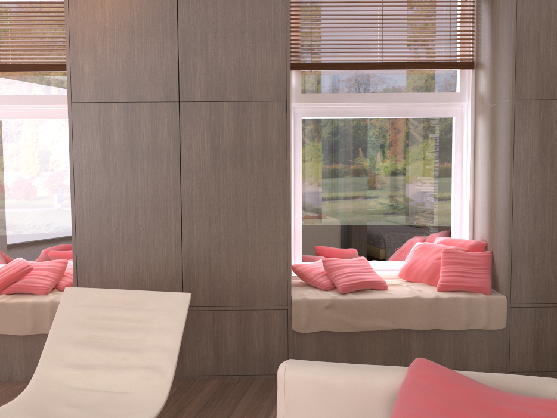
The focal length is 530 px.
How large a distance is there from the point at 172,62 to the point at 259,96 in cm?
59

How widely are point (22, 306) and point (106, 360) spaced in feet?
3.92

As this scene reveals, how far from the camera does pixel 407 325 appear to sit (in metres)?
3.44

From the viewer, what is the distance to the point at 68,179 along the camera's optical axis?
13.4 feet

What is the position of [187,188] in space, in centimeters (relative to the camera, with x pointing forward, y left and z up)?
(338, 58, 13)

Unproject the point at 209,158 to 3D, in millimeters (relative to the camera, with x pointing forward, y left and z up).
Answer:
(3368, 443, 323)

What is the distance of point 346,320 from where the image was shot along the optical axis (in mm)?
3425

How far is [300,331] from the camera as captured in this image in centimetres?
343

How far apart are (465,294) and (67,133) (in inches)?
123

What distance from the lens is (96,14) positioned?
330cm

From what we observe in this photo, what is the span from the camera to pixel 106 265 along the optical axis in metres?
3.40

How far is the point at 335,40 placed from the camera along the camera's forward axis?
3.90 meters

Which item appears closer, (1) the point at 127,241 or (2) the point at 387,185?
(1) the point at 127,241

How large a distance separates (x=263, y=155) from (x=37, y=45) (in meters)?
1.94

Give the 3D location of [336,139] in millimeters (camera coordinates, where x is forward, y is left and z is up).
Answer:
(4089, -449, 535)

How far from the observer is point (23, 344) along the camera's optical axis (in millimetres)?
3431

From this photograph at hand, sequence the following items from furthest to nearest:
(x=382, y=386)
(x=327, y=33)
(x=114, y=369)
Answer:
(x=327, y=33) → (x=114, y=369) → (x=382, y=386)

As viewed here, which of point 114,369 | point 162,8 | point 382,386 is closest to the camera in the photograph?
point 382,386

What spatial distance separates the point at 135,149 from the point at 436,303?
2.18m

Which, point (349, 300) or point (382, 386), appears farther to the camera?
point (349, 300)

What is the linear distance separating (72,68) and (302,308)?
6.92ft

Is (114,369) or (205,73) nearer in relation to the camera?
(114,369)

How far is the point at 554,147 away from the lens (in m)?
3.40
